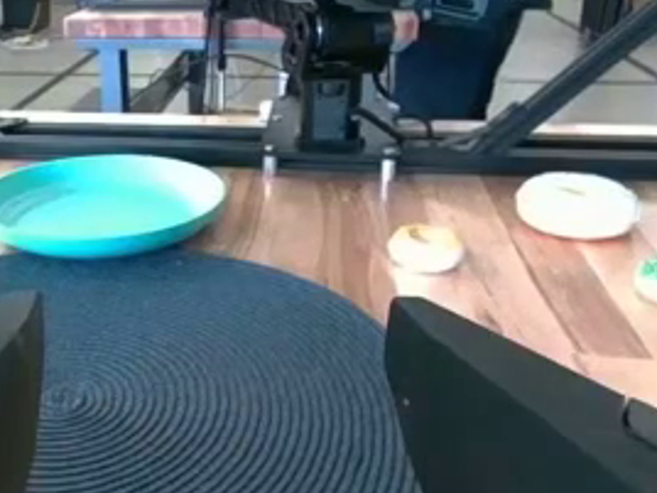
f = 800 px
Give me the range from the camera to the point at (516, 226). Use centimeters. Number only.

65.8

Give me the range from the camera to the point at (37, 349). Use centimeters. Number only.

9.7

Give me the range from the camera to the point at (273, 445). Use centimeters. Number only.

38.3

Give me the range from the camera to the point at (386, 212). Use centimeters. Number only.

67.4

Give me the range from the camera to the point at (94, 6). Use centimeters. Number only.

162.3

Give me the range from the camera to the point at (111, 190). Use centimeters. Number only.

68.1

